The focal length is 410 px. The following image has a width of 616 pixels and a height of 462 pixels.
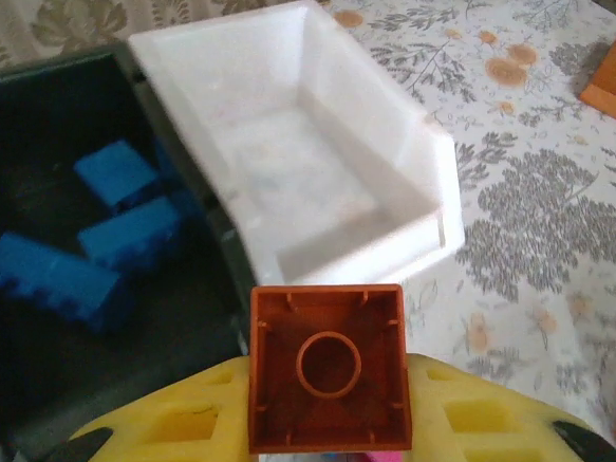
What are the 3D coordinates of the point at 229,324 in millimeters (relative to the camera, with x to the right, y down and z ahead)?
(-34, 40, 181)

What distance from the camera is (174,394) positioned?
7.5cm

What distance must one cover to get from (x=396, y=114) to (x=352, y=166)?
0.067 metres

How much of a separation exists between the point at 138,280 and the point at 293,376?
0.174 meters

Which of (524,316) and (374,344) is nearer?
(374,344)

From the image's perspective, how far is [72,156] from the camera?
0.841ft

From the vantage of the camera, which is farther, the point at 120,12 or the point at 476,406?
the point at 120,12

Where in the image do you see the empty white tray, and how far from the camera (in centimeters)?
(425, 186), 22.9 centimeters

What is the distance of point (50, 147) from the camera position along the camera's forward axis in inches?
9.58

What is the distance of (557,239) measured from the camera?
0.277m

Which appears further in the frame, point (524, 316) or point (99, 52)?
point (524, 316)

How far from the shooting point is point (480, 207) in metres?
0.287

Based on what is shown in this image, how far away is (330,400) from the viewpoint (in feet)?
0.276

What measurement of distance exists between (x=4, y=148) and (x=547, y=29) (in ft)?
1.635

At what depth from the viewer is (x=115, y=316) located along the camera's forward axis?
0.209 m

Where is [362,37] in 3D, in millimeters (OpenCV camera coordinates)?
(52, -183, 386)

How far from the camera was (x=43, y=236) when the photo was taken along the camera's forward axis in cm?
24.4

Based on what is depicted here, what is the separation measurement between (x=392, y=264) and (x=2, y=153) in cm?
22.2
